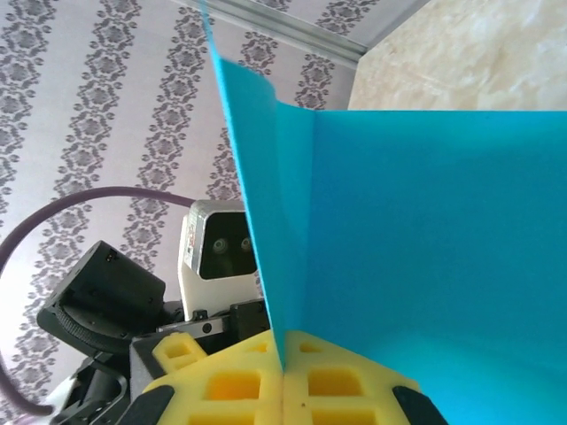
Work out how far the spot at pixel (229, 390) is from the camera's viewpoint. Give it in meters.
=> 0.073 m.
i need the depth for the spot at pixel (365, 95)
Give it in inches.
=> 24.4 in.
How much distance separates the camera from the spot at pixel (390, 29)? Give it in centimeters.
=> 61.9 cm.
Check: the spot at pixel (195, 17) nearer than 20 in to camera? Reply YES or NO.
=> NO.
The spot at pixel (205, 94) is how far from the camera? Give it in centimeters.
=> 65.7 cm.
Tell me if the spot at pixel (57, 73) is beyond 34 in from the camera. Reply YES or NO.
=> NO.
